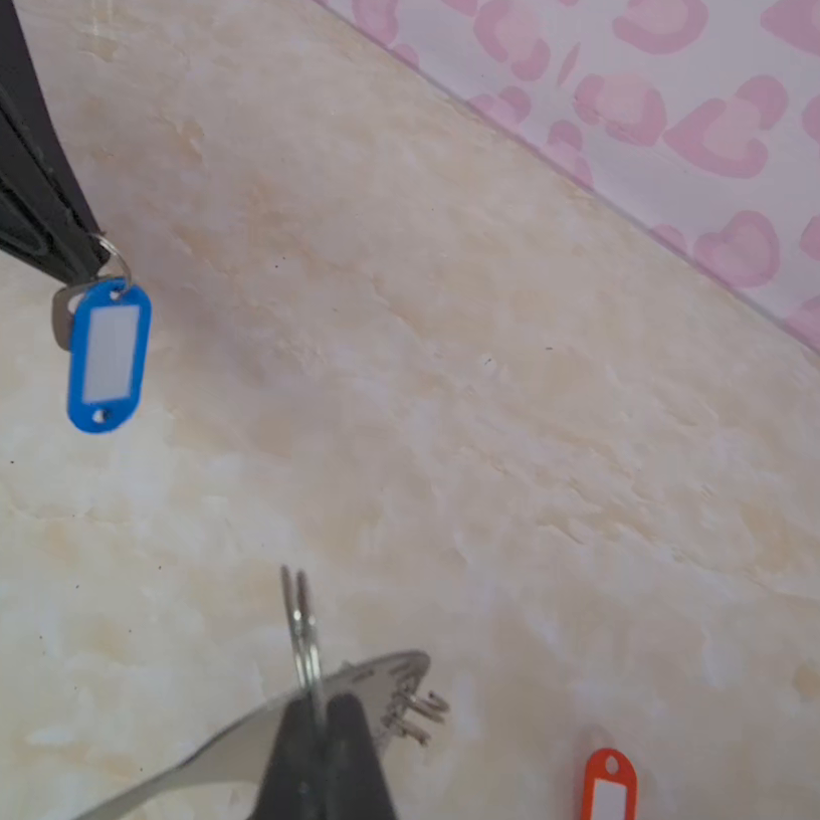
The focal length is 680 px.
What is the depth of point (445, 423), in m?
0.39
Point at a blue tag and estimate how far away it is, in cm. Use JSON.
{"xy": [113, 311], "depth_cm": 18.8}
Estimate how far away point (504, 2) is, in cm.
56.5
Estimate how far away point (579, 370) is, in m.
0.44
